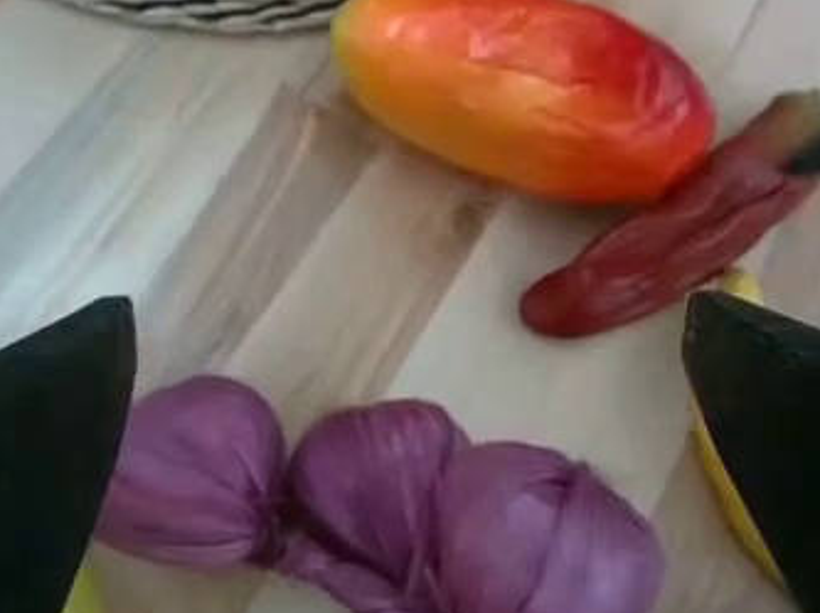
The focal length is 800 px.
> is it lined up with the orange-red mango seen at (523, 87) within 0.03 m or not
no
